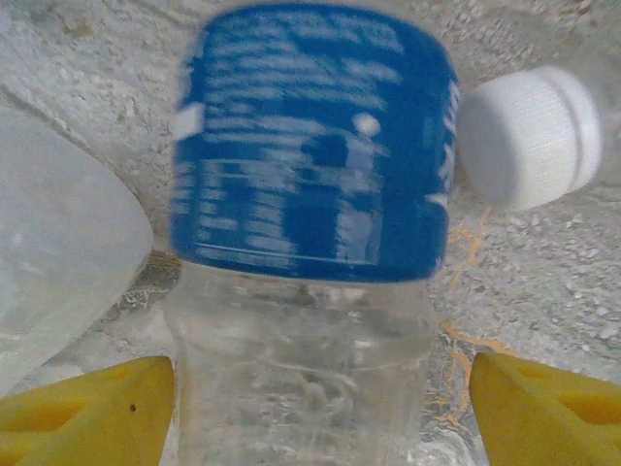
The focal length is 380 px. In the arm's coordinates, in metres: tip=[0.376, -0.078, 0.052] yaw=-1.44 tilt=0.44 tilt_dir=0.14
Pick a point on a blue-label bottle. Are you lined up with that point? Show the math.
Blue-label bottle: at (310, 146)
Spot straight below the gripper: (320, 337)
Gap right in the image: about -0.002 m
Gap up in the image: about 0.050 m
Image right, in the arm's axes = (cos(yaw), sin(yaw)) = (cos(-1.44), sin(-1.44)) = (0.130, -0.991)
Image up, in the arm's axes = (-sin(yaw), cos(yaw)) = (0.991, 0.130)
Move = gap right * image right + gap up * image up = -0.002 * (0.130, -0.991) + 0.050 * (0.991, 0.130) = (0.049, 0.008) m
Goal = tip + move = (0.376, -0.078) + (0.049, 0.008) = (0.425, -0.070) m
Length of the move = sqrt(0.049^2 + 0.008^2) = 0.050 m
Lined up (within 0.02 m)? 0.050 >= 0.02, so no
